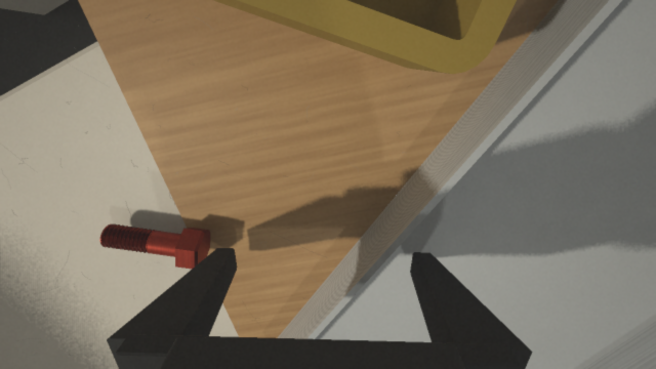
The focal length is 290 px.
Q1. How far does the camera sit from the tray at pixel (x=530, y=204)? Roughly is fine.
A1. 12 centimeters

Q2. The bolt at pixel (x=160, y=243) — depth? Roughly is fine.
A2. 12 centimeters

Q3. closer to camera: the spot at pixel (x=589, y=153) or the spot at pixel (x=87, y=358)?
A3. the spot at pixel (x=589, y=153)

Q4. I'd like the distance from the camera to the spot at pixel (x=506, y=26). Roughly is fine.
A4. 10 centimeters

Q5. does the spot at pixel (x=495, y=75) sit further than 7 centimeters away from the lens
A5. yes

